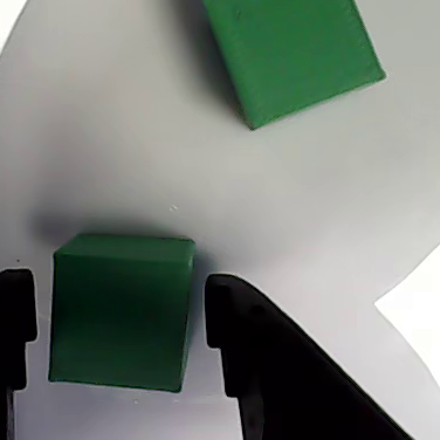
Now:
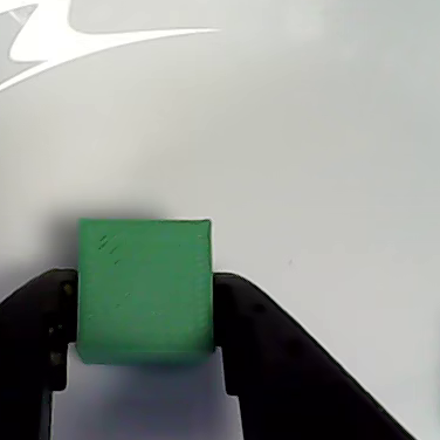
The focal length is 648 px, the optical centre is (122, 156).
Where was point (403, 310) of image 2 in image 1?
out of view
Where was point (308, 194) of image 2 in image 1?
out of view
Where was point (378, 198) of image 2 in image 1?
out of view
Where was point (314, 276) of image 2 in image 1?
out of view
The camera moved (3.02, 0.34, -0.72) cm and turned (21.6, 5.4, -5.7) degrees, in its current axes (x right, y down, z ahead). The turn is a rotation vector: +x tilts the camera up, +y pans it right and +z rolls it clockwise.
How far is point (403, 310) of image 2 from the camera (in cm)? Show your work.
In image 1: out of view, so can't triangulate
Estimated depth ≈ 11.1 cm
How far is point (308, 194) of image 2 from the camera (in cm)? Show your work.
In image 1: out of view, so can't triangulate
Estimated depth ≈ 11.8 cm
